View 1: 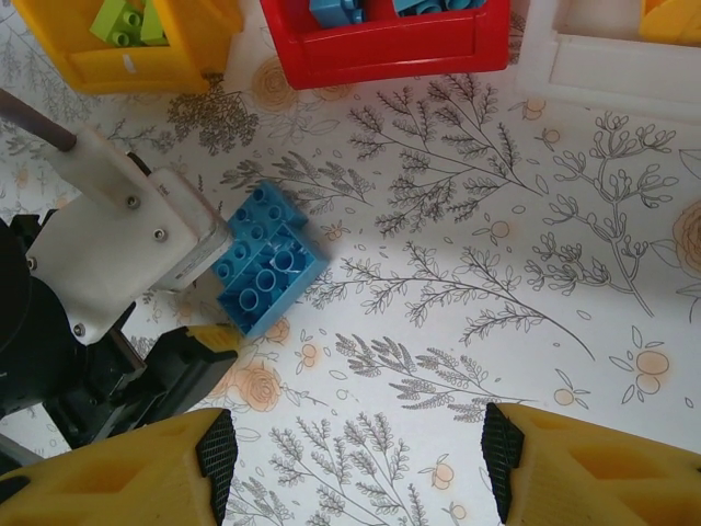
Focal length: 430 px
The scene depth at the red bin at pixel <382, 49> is 0.217 m.
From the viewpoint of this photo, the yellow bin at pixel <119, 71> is 0.283 m away.
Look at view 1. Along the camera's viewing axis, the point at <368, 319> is 0.248 m out.
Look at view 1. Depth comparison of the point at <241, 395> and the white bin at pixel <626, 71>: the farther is the point at <241, 395>.
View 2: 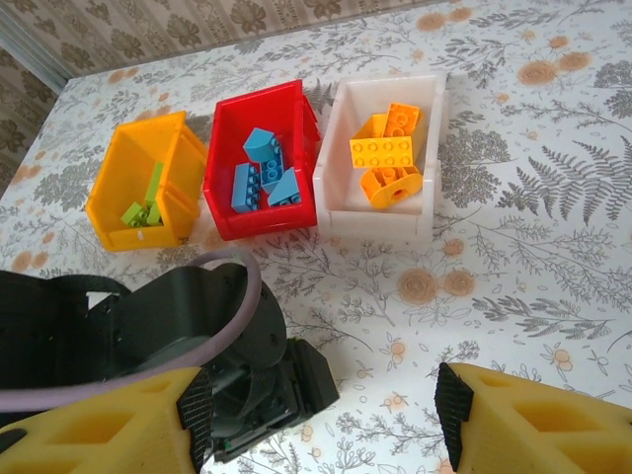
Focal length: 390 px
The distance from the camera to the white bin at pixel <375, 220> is 0.394 m.
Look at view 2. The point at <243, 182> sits 0.485 m from the camera.
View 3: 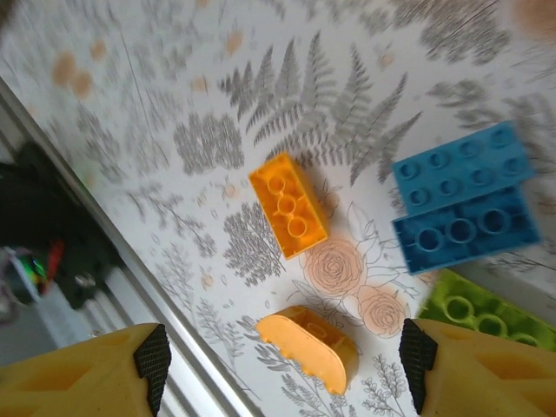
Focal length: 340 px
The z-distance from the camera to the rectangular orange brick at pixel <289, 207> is 0.221 m.
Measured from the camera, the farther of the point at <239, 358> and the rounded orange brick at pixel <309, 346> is the point at <239, 358>.
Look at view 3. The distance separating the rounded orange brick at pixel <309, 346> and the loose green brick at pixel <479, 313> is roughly 0.091 m.
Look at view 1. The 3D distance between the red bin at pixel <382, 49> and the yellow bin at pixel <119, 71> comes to 0.185 m.
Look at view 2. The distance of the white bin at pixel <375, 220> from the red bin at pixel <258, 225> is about 0.138 m.
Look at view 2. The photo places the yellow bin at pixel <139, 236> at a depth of 0.493 m.
